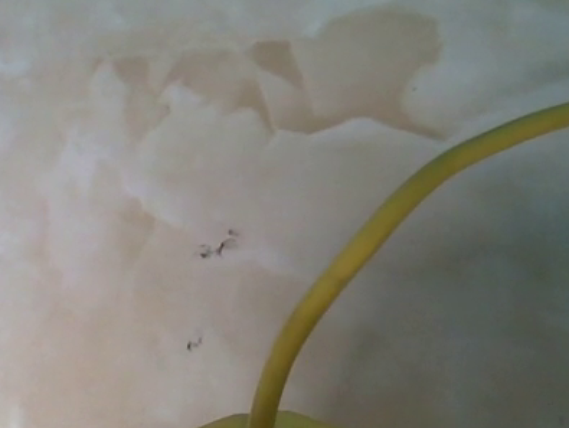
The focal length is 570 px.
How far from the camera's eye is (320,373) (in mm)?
109

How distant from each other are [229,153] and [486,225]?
0.054 meters

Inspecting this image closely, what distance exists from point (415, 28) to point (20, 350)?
0.116 m

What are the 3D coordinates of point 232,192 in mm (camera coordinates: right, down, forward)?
(-11, -5, 121)

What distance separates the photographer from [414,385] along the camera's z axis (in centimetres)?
10.3

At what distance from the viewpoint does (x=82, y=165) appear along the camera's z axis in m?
0.136

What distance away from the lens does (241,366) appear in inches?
4.53

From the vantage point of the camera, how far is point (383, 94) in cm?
11.3

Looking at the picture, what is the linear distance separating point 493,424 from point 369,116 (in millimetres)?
61

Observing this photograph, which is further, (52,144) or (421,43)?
(52,144)

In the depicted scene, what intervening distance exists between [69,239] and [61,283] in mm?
11

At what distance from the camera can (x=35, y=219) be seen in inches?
5.47

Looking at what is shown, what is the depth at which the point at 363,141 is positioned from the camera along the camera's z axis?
113 millimetres

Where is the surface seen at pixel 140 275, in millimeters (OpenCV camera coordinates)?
(-32, 14, 126)

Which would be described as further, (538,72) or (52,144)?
(52,144)

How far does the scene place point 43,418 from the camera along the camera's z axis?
0.424 ft

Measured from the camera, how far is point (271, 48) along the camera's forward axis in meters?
0.123

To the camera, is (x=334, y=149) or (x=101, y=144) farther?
(x=101, y=144)

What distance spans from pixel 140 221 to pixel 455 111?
71 mm

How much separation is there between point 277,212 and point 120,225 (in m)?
0.039

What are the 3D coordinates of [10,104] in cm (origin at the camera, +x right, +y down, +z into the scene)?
(-7.3, -2.9, 14.7)
